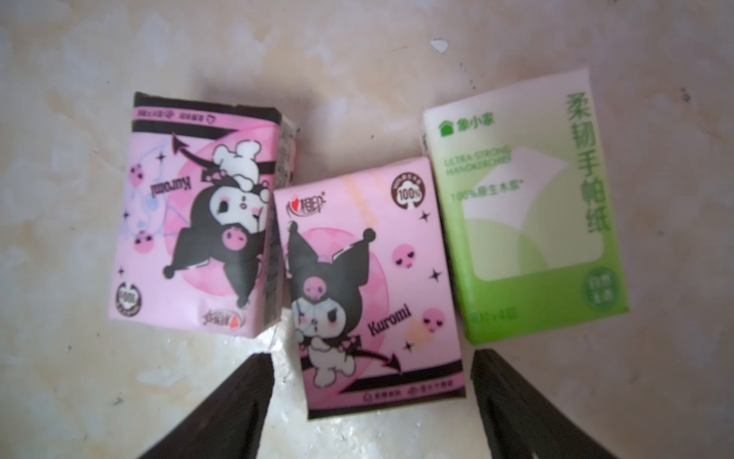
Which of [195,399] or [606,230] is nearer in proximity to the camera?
[606,230]

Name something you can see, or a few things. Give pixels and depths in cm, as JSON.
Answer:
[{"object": "pink pack", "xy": [199, 222], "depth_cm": 8.5}]

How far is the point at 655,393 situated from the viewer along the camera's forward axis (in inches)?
4.07

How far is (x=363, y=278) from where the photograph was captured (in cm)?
8.2

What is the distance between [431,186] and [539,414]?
0.066 m

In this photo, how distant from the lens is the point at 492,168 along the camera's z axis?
80mm

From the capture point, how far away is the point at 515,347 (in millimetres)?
105

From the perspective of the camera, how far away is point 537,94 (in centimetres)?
7.9

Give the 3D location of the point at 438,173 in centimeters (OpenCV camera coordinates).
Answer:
(2.2, -1.6, 8.2)

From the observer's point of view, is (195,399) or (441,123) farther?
(195,399)

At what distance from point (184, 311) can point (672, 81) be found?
202 mm

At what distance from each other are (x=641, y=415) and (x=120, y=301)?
7.88 inches

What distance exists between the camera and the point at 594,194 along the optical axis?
78 millimetres

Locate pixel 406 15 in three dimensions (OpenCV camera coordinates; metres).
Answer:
(0.016, -0.082, 0.108)

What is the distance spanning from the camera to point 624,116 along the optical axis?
10.5 centimetres

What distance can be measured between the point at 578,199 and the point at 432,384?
2.75 inches

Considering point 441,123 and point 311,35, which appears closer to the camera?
point 441,123

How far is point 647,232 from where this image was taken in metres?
0.104
